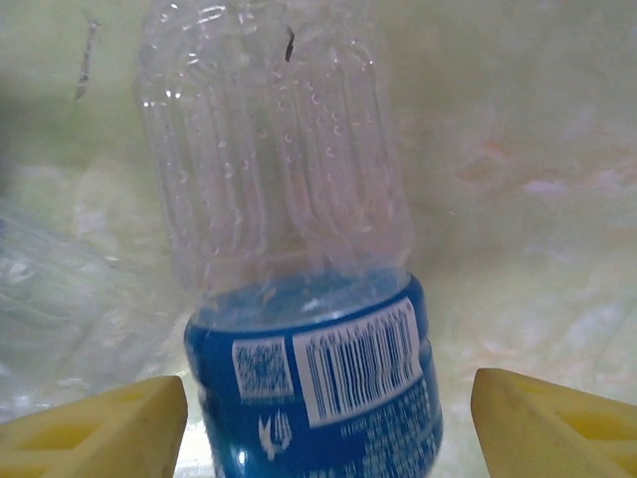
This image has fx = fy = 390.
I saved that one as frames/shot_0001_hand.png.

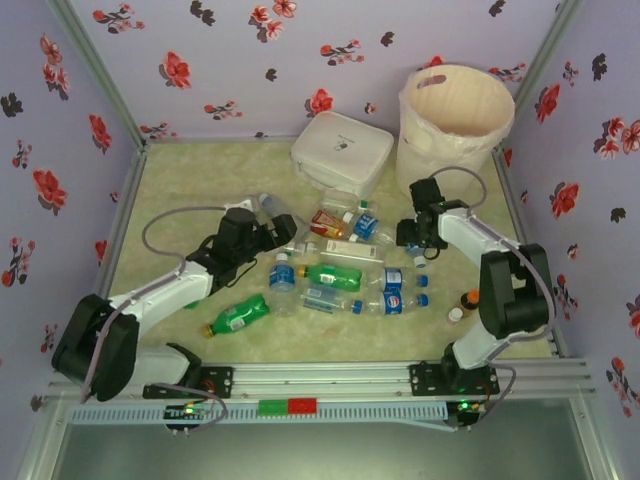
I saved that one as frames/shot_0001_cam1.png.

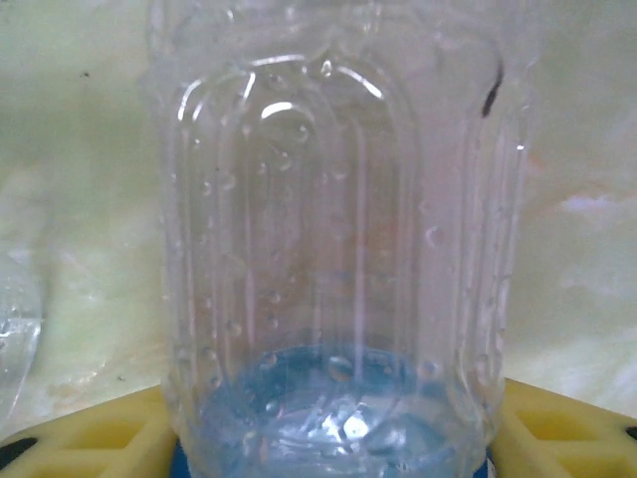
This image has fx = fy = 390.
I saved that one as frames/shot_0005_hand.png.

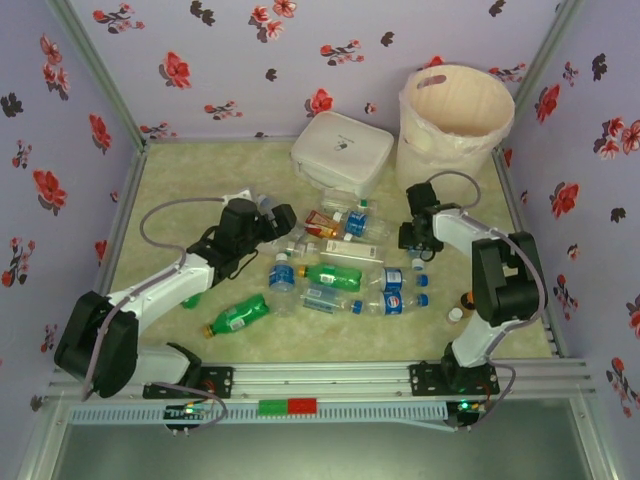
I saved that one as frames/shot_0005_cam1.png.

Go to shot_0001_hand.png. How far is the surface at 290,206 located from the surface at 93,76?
3.2 inches
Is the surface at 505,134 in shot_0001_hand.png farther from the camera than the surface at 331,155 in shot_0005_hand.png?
yep
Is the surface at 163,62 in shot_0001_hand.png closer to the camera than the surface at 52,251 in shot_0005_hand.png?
nope
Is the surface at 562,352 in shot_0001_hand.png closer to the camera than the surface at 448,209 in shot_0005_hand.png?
nope
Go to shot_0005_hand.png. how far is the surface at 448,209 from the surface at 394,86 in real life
1.6 inches
